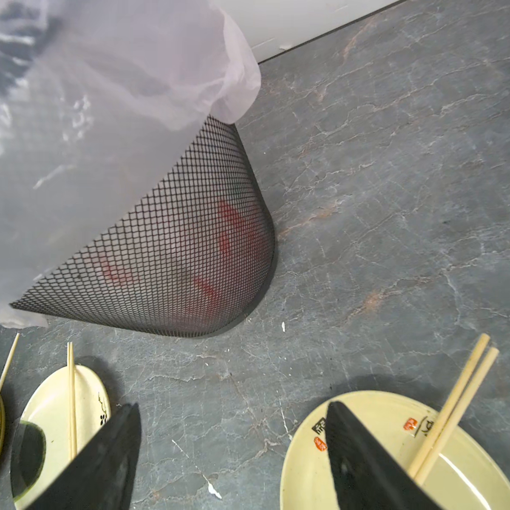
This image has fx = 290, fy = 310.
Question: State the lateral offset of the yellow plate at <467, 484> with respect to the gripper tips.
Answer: 6.1 inches to the right

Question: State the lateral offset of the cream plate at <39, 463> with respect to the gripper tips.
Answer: 9.0 inches to the left

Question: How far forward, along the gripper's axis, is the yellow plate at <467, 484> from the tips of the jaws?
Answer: ~1.7 inches

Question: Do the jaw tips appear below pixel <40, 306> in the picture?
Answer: yes

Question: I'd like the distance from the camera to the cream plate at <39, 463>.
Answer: ~13.2 inches

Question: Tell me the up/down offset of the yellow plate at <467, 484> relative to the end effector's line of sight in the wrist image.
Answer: 4.9 inches down

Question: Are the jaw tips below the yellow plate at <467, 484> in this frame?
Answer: no

